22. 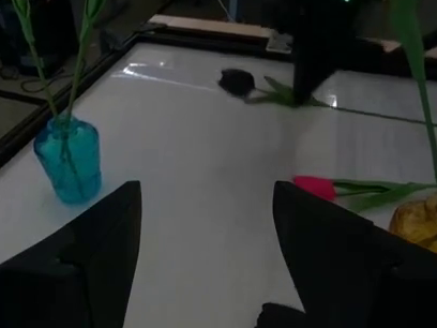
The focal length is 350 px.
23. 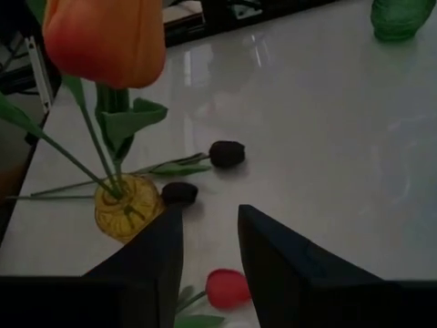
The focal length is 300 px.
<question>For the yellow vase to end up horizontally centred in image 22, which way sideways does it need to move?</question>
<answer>left</answer>
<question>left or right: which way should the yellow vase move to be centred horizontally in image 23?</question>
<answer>right</answer>
